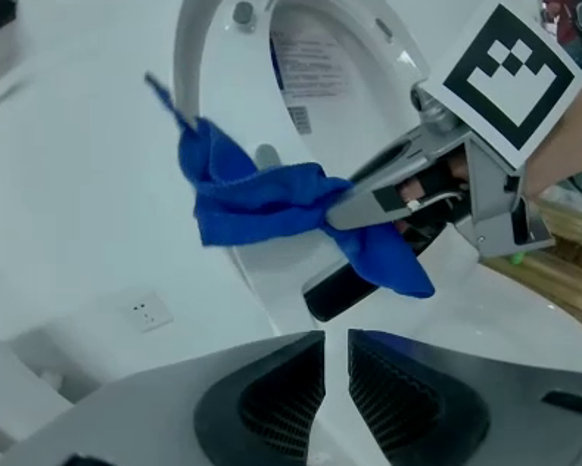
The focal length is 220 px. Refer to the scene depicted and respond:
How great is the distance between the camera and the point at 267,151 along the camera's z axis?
0.187 meters

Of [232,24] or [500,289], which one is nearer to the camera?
[232,24]

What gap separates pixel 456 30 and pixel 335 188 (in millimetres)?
843

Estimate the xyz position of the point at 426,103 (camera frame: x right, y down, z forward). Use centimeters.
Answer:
(8.6, -8.5, 11.4)

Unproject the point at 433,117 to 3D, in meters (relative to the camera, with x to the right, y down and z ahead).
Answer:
(0.080, -0.067, 0.101)

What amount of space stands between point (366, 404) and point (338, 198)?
13.9 cm

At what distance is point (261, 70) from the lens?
0.197m

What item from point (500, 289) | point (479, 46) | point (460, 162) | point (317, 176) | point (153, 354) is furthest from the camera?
point (153, 354)

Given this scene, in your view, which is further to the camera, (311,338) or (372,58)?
(372,58)

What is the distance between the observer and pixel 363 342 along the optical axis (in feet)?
0.313

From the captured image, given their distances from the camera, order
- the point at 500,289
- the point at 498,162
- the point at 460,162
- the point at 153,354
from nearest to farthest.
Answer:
1. the point at 498,162
2. the point at 460,162
3. the point at 500,289
4. the point at 153,354

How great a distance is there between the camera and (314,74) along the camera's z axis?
11.20 inches

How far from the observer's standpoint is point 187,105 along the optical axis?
0.176 metres

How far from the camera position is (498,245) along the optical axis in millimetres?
120

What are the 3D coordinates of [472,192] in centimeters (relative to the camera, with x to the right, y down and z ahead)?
(9.4, -2.1, 9.2)

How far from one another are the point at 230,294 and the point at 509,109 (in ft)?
1.758

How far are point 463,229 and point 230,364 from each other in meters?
0.165

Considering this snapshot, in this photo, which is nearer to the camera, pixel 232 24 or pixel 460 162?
pixel 460 162

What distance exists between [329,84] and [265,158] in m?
0.211

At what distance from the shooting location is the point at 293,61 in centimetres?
27.0

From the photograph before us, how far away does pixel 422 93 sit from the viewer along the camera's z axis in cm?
11.6

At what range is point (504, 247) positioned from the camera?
11.8 cm

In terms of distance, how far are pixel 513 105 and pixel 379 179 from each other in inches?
3.46
